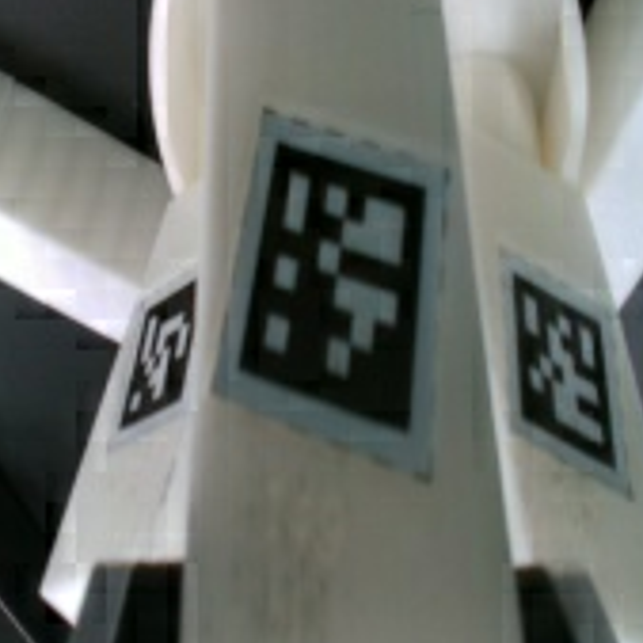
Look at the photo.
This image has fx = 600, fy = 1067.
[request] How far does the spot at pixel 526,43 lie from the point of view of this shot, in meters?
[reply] 0.150
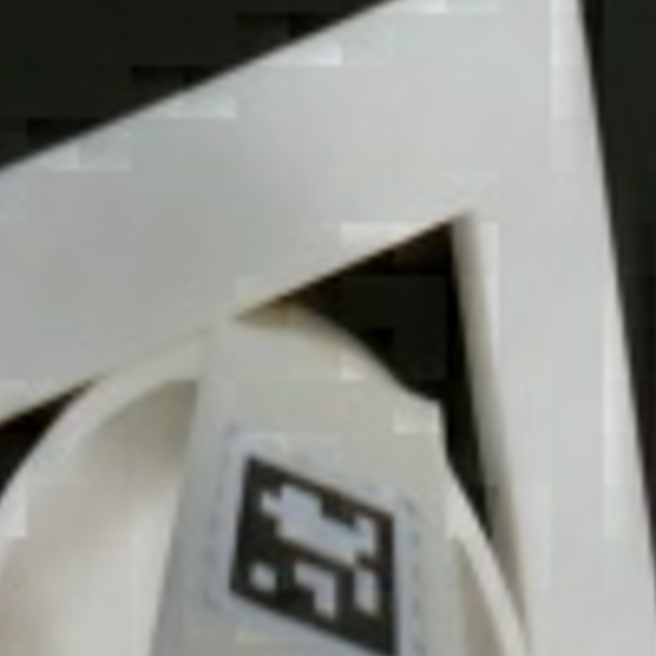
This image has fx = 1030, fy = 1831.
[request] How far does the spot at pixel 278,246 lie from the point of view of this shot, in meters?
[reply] 0.158
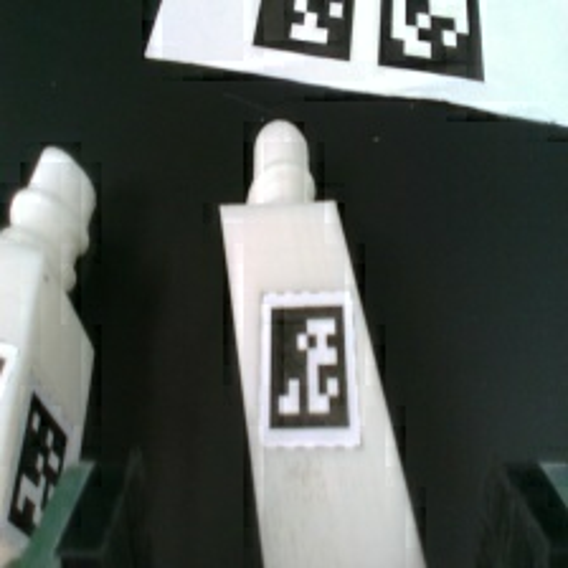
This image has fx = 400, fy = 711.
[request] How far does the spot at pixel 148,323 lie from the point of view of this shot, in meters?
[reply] 0.151
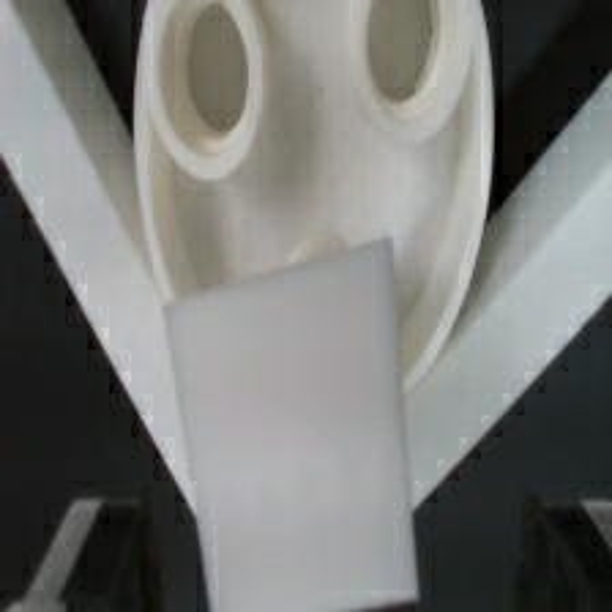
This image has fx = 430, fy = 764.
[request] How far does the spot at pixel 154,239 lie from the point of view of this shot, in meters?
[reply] 0.132
